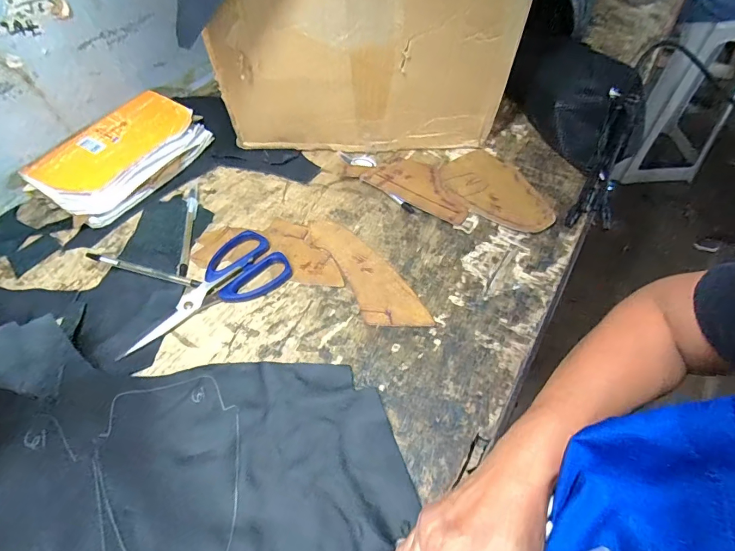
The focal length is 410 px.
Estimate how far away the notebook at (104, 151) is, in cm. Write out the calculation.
Edge pixels: (48, 208), (194, 112)
Actual size across the view ≈ 22.8 cm
Size in pixels = √((194 - 48)² + (208 - 112)²) = 175 px
Distance from the camera = focal length · actual size / size in pixels = 410 · 22.8 / 175 = 53.4 cm
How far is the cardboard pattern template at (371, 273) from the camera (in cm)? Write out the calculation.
Edge pixels: (308, 224), (434, 324)
Actual size across the view ≈ 17.6 cm
Size in pixels = √((434 - 308)² + (324 - 224)²) = 161 px
Distance from the camera = focal length · actual size / size in pixels = 410 · 17.6 / 161 = 44.8 cm
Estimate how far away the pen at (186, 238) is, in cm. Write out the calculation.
Edge pixels: (194, 186), (182, 277)
Actual size across the view ≈ 10.9 cm
Size in pixels = √((194 - 182)² + (277 - 186)²) = 92 px
Distance from the camera = focal length · actual size / size in pixels = 410 · 10.9 / 92 = 48.6 cm
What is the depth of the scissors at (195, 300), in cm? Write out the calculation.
Edge pixels: (118, 358), (291, 272)
Actual size across the view ≈ 20.4 cm
Size in pixels = √((291 - 118)² + (358 - 272)²) = 193 px
Distance from the camera = focal length · actual size / size in pixels = 410 · 20.4 / 193 = 43.3 cm
